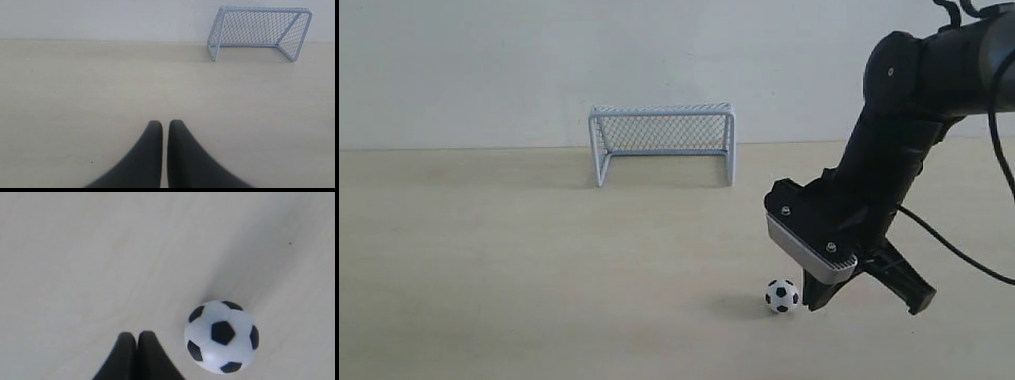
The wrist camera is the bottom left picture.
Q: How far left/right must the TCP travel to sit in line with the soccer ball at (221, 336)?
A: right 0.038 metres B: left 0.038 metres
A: A
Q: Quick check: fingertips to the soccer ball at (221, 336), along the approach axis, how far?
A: 0.027 metres.
